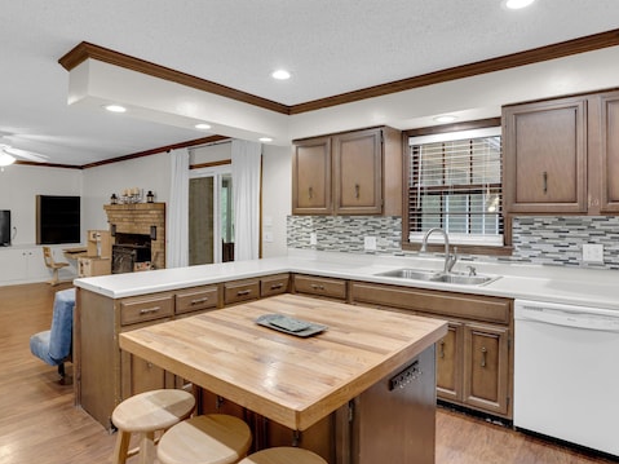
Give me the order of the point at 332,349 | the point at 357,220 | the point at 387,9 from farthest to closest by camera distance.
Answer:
1. the point at 357,220
2. the point at 387,9
3. the point at 332,349

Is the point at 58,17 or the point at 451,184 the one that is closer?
the point at 58,17

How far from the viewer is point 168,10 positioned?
2147 mm

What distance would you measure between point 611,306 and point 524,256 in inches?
34.3

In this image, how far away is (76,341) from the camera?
2889 mm

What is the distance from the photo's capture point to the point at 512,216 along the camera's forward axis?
277cm

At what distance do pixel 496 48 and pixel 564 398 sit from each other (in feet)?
7.24

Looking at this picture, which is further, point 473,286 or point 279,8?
point 473,286

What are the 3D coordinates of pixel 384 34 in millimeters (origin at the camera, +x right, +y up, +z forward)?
(462, 1214, 2397)

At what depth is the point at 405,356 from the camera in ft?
4.59

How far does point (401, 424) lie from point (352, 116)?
2.76 meters

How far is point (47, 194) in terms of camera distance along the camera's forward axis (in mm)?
8690

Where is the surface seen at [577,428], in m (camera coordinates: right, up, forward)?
(1.52, -1.11, 2.23)

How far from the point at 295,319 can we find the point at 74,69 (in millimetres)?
2407

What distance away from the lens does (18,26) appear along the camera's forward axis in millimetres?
2365

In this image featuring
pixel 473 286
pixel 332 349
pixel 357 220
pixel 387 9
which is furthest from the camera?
pixel 357 220

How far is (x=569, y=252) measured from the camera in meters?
2.75

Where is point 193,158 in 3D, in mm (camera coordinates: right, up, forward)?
(-1706, 1087, 5856)

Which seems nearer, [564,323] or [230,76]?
[564,323]

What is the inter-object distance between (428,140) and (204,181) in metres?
3.34

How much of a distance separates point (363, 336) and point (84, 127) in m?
4.98

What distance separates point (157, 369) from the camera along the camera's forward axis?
263 centimetres

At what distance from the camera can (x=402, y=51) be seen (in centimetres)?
264
